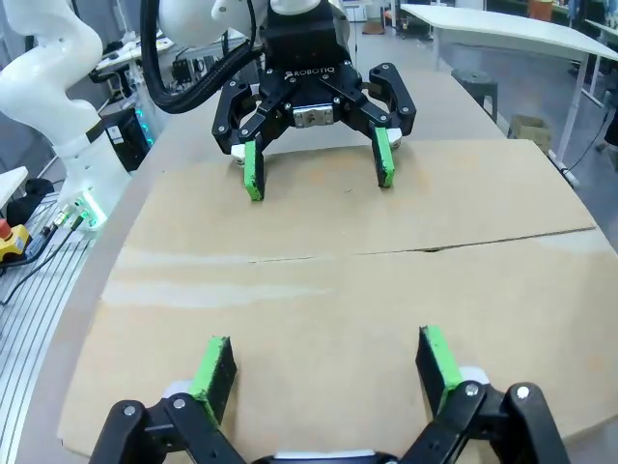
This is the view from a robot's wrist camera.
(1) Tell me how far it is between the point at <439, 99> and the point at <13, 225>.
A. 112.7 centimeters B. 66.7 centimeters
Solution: A.
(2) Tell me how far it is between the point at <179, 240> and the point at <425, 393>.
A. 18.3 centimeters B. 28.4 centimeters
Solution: A.
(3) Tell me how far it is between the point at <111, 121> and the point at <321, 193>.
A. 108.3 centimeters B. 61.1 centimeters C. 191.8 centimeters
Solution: C.
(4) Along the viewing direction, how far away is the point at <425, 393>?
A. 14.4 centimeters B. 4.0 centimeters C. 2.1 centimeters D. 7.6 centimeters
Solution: A.
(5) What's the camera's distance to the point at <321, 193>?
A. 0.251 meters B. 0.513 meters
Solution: A.
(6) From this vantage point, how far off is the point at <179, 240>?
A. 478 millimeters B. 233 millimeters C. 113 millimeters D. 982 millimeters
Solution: B.
